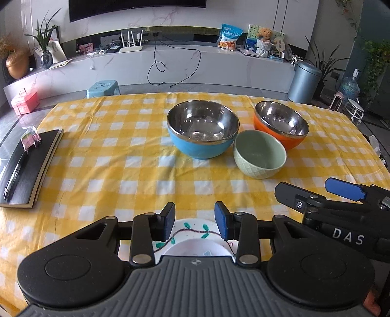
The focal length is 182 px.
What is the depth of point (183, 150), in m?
0.300
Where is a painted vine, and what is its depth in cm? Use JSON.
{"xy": [193, 232], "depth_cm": 22.8}
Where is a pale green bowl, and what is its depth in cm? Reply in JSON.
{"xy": [259, 153], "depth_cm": 33.2}
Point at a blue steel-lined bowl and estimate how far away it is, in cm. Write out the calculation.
Pixel: (203, 129)
Edge pixels: (168, 129), (238, 129)
Size in the image = 238 − 168 = 70 px
Real size ≈ 11.7 cm
Distance = focal length × real size ÷ size in the image = 182 × 11.7 ÷ 70 = 30.4 cm
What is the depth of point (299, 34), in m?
1.276
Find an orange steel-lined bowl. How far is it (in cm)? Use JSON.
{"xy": [280, 123], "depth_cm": 37.2}
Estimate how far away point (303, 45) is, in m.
1.364
